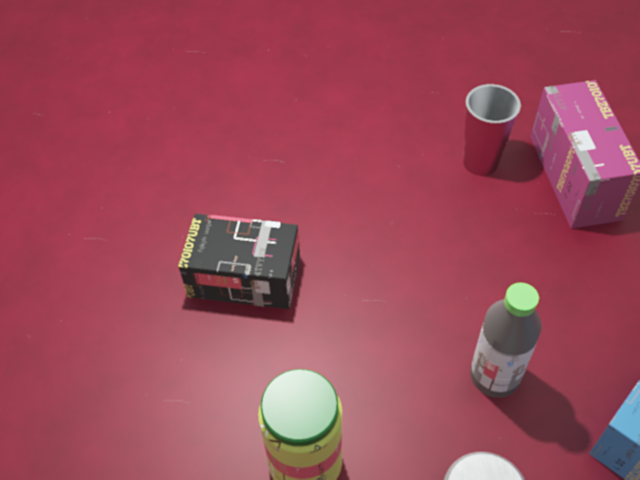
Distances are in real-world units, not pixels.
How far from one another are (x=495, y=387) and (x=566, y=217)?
278 mm

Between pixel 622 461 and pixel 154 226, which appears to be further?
pixel 154 226

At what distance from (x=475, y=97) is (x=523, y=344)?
36.7 cm

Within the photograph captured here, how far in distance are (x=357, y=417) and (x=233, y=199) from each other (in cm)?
34.6

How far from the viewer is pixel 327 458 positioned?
2.493 feet

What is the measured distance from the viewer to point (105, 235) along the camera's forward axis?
103.2 centimetres

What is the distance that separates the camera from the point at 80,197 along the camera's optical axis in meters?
1.070

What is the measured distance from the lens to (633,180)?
0.959 m

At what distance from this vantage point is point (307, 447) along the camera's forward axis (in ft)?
2.374

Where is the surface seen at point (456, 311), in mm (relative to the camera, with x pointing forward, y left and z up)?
(955, -163, -85)

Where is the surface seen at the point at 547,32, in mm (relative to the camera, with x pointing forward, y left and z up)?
(1243, -353, 322)

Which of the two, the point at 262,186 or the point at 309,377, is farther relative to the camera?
the point at 262,186

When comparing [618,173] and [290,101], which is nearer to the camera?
[618,173]

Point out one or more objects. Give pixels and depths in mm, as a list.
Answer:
- bottle (506,342): 794 mm
- box (585,154): 969 mm

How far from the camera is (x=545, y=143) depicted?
3.486 ft

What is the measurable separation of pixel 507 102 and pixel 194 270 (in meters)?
0.449

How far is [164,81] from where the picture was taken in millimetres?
1198

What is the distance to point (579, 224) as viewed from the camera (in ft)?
3.337
